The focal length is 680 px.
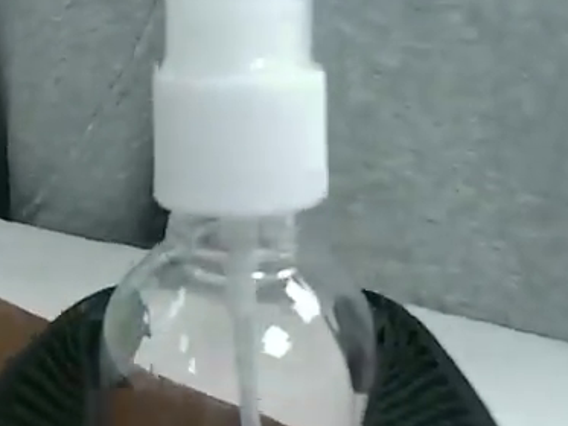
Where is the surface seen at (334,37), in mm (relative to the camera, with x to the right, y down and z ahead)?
(22, -77, 304)

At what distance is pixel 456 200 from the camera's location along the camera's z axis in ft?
1.033

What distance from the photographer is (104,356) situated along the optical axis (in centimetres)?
11.6

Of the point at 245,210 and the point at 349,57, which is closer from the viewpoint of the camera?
the point at 245,210

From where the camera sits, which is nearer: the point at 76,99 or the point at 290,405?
the point at 290,405

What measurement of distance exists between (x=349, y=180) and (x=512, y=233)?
7.5 cm

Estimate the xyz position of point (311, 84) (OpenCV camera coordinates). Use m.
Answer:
(0.004, -0.020, 0.105)

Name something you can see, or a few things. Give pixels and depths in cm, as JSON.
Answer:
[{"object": "bottle", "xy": [235, 311], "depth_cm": 11.0}]

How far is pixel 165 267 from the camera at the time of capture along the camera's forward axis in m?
0.114

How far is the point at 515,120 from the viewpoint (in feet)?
0.974

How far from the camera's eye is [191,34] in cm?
9.8

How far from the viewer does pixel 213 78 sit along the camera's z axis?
98 millimetres

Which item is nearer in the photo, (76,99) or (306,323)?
(306,323)

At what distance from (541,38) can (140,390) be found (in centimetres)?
23.6

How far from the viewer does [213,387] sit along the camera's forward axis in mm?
110

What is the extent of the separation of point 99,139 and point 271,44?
0.875ft

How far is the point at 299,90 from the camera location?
4.03 inches

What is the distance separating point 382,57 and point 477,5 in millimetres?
43
